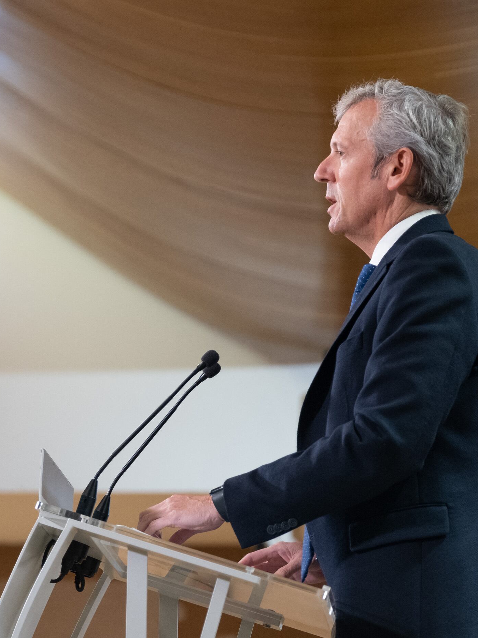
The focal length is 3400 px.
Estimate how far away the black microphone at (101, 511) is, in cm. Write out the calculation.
Opposite edges: (205, 352), (69, 572)
Real size parallel to the image plane ≈ 37.4 cm
Apparent size = √((205 - 69)² + (572 - 352)²) = 259 px
Distance = focal length · real size / apparent size = 3400 · 37.4 / 259 = 491.0 cm
